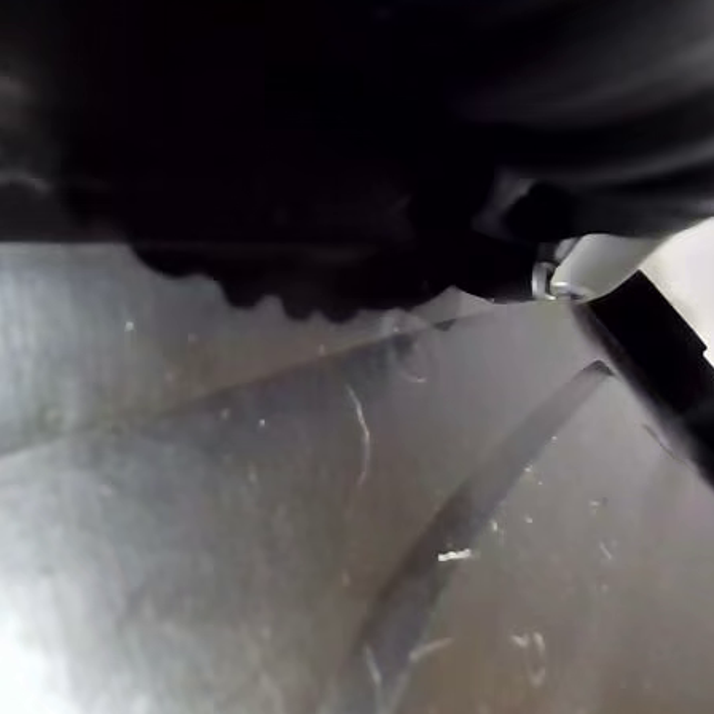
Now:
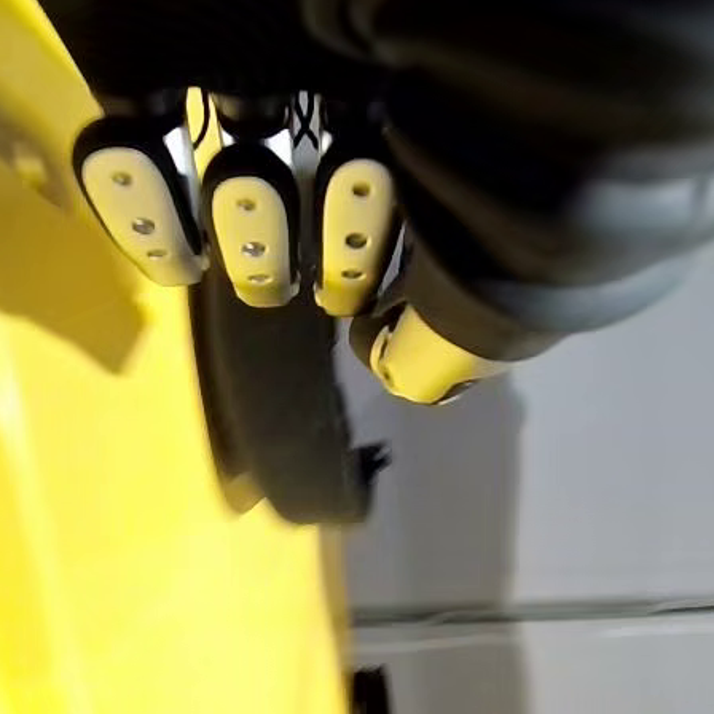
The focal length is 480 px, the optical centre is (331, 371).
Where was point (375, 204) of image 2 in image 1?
moved
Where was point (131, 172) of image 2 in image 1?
moved
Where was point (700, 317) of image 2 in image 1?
out of view
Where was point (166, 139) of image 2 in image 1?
moved
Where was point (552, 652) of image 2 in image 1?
out of view
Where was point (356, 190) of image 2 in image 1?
moved
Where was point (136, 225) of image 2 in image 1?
moved
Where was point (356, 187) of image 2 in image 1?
moved
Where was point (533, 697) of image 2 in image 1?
out of view
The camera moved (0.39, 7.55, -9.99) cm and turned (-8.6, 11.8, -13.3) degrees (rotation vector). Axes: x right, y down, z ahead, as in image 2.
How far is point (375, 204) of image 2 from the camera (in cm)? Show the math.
Match in image 1: it moved, so can't triangulate
Depth: about 8.2 cm
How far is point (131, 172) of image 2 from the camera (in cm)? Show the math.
Match in image 1: it moved, so can't triangulate
Depth: about 8.1 cm
